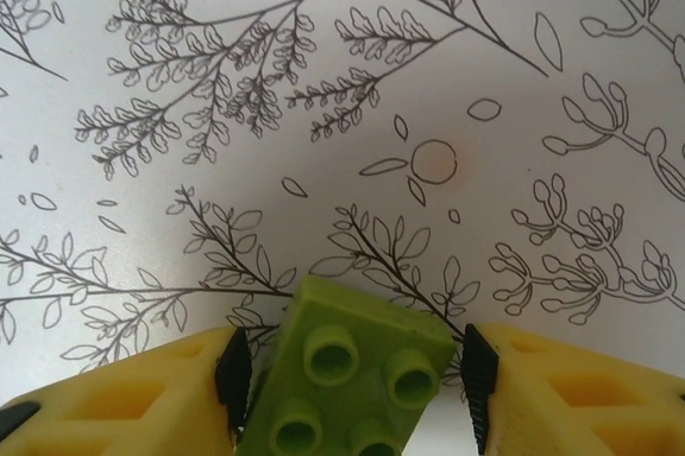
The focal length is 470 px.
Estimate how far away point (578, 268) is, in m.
0.095
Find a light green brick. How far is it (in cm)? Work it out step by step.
Location: (360, 330)
Opposite edges: (270, 363), (421, 414)
Size in pixels = sqrt((421 - 270)**2 + (414 - 363)**2) = 159 px
True size ~ 3.1 cm
Depth = focal length * true size / size in pixels = 470 * 3.1 / 159 = 9.2 cm
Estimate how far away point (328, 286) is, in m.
0.091
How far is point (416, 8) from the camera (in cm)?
8.6
